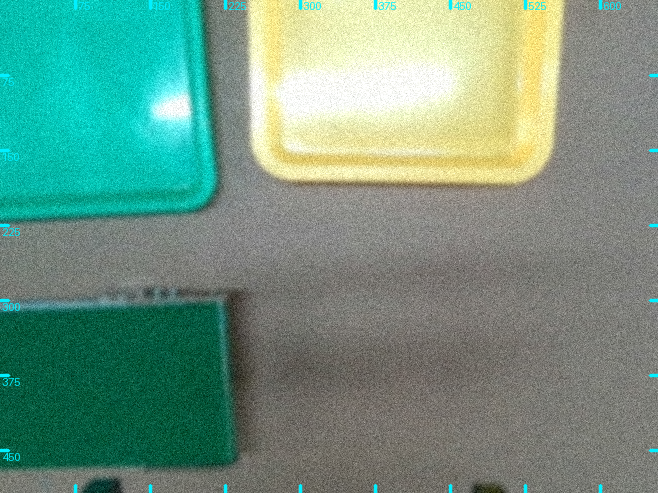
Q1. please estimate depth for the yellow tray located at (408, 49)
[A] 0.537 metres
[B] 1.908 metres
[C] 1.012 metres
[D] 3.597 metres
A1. [A]

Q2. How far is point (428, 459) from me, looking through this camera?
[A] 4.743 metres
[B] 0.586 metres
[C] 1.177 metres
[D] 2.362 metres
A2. [B]

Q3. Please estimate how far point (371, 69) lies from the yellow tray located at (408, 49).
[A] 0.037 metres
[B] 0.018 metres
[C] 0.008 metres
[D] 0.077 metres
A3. [A]

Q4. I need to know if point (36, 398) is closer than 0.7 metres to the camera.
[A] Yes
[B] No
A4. [A]

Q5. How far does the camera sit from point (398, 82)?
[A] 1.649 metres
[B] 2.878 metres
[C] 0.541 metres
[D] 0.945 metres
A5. [C]

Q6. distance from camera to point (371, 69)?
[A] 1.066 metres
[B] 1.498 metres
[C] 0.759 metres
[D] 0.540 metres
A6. [D]

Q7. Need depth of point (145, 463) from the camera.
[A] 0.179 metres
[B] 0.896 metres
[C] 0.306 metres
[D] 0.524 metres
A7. [D]

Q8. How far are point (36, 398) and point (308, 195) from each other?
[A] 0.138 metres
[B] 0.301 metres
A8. [B]

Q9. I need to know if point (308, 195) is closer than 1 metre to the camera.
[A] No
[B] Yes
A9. [B]

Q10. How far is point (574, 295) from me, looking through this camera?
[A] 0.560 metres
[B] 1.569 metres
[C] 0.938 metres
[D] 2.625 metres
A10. [A]

